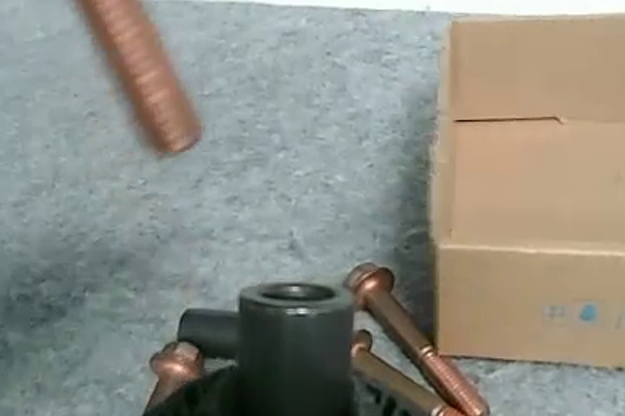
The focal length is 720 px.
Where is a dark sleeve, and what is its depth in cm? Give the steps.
Pixel: (202, 333)
Opposite edges: (207, 309), (207, 356)
Span in pixels = 356 − 309 = 47 px
Physical span ≈ 1.7 cm
Depth = focal length × physical span ÷ span in pixels = 720 × 1.7 ÷ 47 = 26.0 cm
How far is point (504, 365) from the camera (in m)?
0.246
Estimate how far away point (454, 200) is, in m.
0.312
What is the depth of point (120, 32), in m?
0.100
